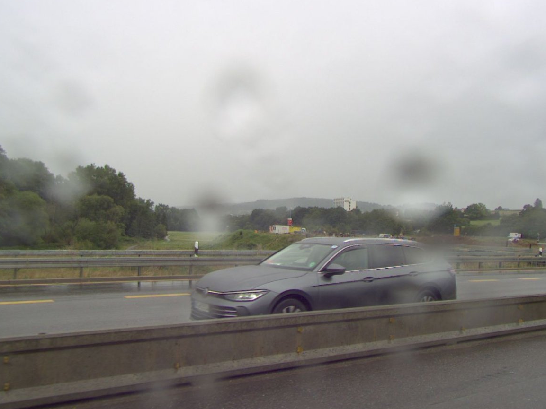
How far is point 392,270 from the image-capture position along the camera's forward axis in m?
6.36

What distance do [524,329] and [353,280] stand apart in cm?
316

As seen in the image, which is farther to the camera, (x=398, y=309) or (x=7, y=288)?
(x=7, y=288)

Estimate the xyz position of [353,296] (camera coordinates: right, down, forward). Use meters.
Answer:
(1.17, 1.31, 6.90)

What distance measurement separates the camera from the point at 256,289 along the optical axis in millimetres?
6921

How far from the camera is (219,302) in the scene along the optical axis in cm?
687

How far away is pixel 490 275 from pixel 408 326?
2613 millimetres

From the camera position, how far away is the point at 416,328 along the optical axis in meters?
6.50

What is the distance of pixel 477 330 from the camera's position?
269 inches

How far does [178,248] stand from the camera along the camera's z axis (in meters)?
17.0

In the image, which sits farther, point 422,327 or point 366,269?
point 366,269

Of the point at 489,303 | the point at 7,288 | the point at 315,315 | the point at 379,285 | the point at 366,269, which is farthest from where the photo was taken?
the point at 7,288

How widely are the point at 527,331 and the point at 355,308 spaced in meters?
3.75

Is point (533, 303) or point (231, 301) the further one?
point (533, 303)

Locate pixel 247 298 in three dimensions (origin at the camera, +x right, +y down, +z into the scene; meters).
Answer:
(-0.38, 1.32, 6.74)

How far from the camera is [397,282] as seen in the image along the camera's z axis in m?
7.50

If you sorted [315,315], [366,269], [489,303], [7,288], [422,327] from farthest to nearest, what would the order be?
[7,288] > [489,303] > [366,269] > [422,327] > [315,315]

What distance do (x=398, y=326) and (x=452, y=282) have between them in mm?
2703

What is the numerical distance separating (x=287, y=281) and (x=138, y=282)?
10746 millimetres

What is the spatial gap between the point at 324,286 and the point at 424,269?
7.18 ft

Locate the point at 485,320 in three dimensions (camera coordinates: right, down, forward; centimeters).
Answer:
(327, 174, 737)

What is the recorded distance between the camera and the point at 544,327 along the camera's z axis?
804cm

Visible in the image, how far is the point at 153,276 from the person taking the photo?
51.1ft
